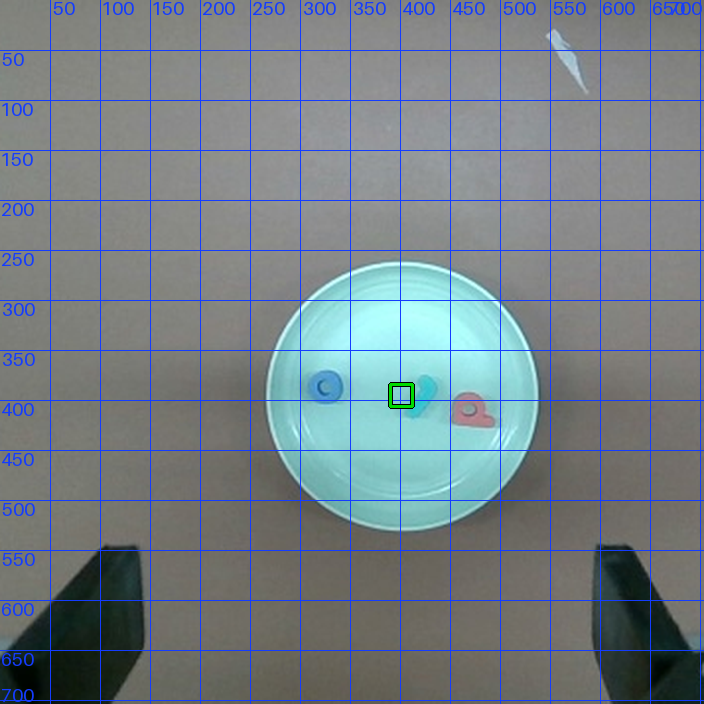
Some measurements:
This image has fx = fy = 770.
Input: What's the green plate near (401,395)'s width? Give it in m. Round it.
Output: Approximately 0.20 m.
